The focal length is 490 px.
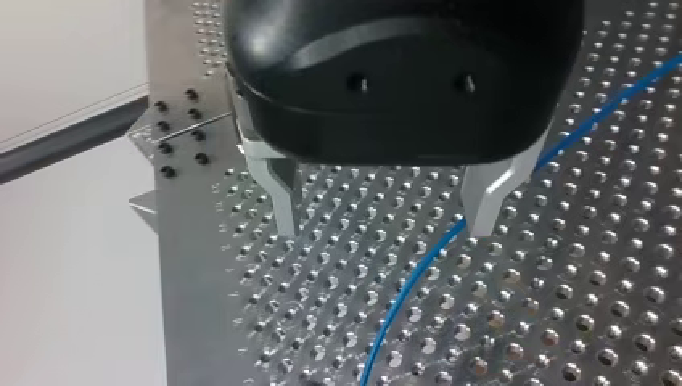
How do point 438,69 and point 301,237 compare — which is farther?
point 301,237

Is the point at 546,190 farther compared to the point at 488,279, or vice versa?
the point at 546,190

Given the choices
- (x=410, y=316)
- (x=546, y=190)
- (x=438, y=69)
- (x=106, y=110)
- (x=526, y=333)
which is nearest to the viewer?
(x=438, y=69)

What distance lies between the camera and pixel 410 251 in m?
0.308

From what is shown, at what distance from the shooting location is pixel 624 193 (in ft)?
0.975

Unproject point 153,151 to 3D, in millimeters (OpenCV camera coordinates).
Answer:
(-166, -49, 423)

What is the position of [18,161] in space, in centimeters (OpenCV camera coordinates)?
(-34.6, -4.9, 51.6)

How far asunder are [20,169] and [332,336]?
42.2cm

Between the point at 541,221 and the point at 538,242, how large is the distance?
15 millimetres

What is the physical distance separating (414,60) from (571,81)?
13.18 inches

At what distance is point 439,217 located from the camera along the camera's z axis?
323mm

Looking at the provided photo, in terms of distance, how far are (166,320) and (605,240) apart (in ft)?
0.903

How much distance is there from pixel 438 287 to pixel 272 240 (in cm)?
12.0

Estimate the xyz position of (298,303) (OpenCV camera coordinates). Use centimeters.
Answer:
(-3.0, 5.9, 30.5)

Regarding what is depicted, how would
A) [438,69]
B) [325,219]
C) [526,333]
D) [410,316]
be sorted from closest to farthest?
[438,69] → [526,333] → [410,316] → [325,219]

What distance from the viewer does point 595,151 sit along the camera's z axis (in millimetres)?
319

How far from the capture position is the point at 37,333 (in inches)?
14.38

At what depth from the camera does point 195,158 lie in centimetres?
40.1

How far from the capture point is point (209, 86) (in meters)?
0.462

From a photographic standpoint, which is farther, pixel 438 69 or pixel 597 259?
pixel 597 259

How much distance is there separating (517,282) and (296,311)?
0.132 meters

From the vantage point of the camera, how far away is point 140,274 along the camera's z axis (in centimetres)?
38.3

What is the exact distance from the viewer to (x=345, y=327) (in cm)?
28.9
